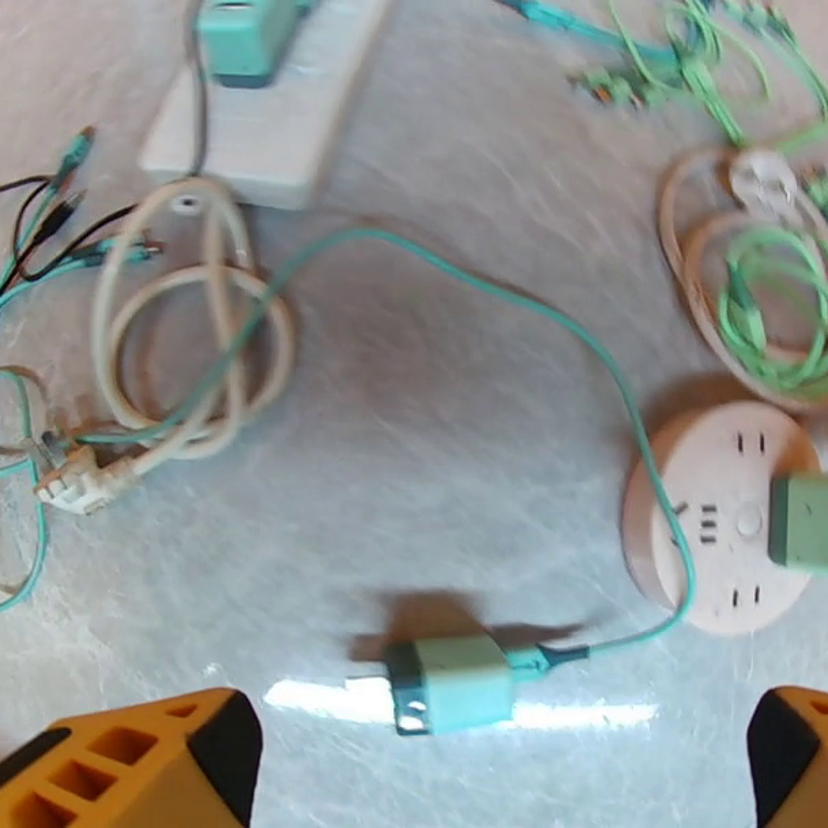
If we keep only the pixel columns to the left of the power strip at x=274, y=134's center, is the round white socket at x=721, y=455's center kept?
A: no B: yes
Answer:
A
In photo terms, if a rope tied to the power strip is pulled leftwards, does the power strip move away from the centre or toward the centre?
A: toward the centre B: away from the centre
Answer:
B
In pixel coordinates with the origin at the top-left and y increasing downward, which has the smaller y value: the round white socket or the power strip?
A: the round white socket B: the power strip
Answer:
B
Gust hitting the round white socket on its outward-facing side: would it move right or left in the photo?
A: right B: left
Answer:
B
